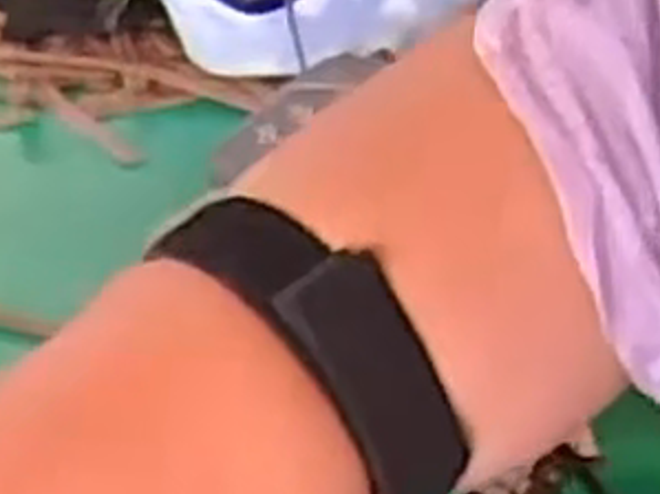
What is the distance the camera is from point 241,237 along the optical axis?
333 millimetres

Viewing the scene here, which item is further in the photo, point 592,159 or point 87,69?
point 87,69

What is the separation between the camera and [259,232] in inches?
13.11

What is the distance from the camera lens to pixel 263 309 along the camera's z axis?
315 millimetres

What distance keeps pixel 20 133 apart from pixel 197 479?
21.30 inches

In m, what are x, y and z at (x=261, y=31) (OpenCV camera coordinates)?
(-0.033, -0.104, 0.783)

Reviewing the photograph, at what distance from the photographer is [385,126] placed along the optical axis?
0.355 meters

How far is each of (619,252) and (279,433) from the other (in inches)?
3.15

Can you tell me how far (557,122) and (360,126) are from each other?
48 millimetres

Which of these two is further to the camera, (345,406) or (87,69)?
(87,69)

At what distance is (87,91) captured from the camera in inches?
32.94

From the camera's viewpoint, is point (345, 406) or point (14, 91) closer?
point (345, 406)

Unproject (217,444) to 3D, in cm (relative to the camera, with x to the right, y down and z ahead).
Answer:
(-2.1, 3.7, 30.4)

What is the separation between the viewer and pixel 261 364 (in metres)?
0.312

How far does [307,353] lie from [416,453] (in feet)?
0.113

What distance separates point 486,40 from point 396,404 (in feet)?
0.261

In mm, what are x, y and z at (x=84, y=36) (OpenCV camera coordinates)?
(-129, -111, 858)

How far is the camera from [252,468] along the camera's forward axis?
12.11 inches

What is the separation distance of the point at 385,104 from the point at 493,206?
46mm

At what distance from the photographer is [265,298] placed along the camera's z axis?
31.6 cm

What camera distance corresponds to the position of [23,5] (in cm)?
89.4
